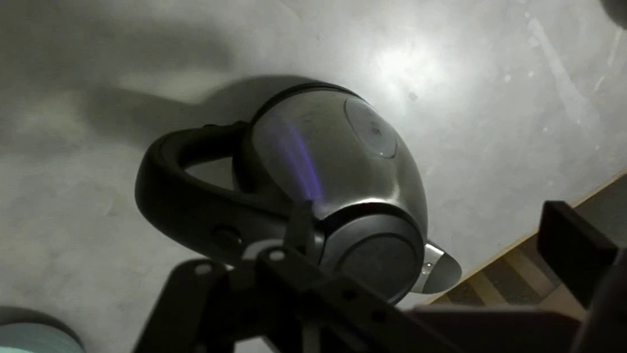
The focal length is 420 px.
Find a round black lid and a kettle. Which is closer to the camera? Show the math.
Round black lid: at (375, 246), depth ≈ 25.0 cm
Kettle: at (322, 156), depth ≈ 27.7 cm
Compare the depths: 25.0 < 27.7
Closer to the camera: round black lid
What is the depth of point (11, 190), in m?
0.41
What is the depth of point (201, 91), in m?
0.41
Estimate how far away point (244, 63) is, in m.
0.41
